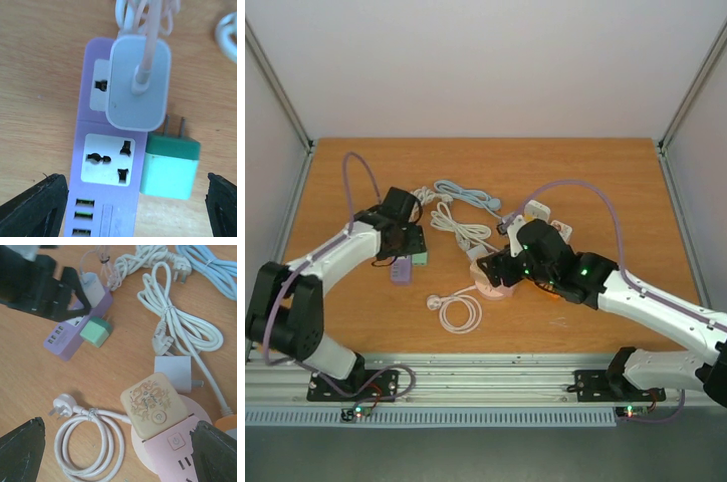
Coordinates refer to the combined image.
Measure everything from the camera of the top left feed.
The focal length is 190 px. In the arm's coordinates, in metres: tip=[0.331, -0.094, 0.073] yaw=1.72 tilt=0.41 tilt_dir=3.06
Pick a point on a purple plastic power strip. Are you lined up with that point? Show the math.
Purple plastic power strip: at (93, 122)
Spot straight below the gripper: (130, 163)
Gap right in the picture ≈ -0.026 m
Gap up in the picture ≈ 0.028 m
Picture right, in the arm's axes = (cos(yaw), sin(yaw)) = (cos(1.72), sin(1.72)) = (-0.149, 0.989)
Picture up, in the arm's axes = (-sin(yaw), cos(yaw)) = (-0.989, -0.149)
Move = gap right × picture right + gap up × picture up = -0.026 × (-0.149, 0.989) + 0.028 × (-0.989, -0.149) = (-0.024, -0.030) m
Goal = tip + move = (0.331, -0.094) + (-0.024, -0.030) = (0.307, -0.124) m
Distance to move = √((-0.024)² + (-0.030)²) = 0.038 m
Lined up (within 0.02 m)? 0.038 ≥ 0.02, so no
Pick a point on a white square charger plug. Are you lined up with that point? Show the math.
White square charger plug: at (138, 81)
Spot straight below the gripper: (130, 163)
Gap right in the picture ≈ 0.000 m
Gap up in the picture ≈ 0.049 m
Picture right, in the arm's axes = (cos(yaw), sin(yaw)) = (cos(1.72), sin(1.72)) = (-0.149, 0.989)
Picture up, in the arm's axes = (-sin(yaw), cos(yaw)) = (-0.989, -0.149)
Move = gap right × picture right + gap up × picture up = 0.000 × (-0.149, 0.989) + 0.049 × (-0.989, -0.149) = (-0.048, -0.007) m
Goal = tip + move = (0.331, -0.094) + (-0.048, -0.007) = (0.283, -0.101) m
Distance to move = √((-0.048)² + (-0.007)²) = 0.049 m
Lined up (within 0.02 m)? 0.049 ≥ 0.02, so no
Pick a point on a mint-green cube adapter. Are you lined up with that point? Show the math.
Mint-green cube adapter: at (170, 170)
Spot straight below the gripper: (130, 163)
Gap right in the picture ≈ 0.028 m
Gap up in the picture ≈ -0.007 m
Picture right, in the arm's axes = (cos(yaw), sin(yaw)) = (cos(1.72), sin(1.72)) = (-0.149, 0.989)
Picture up, in the arm's axes = (-sin(yaw), cos(yaw)) = (-0.989, -0.149)
Move = gap right × picture right + gap up × picture up = 0.028 × (-0.149, 0.989) + (-0.007) × (-0.989, -0.149) = (0.003, 0.029) m
Goal = tip + move = (0.331, -0.094) + (0.003, 0.029) = (0.334, -0.065) m
Distance to move = √(0.003² + 0.029²) = 0.029 m
Lined up (within 0.02 m)? 0.029 ≥ 0.02, so no
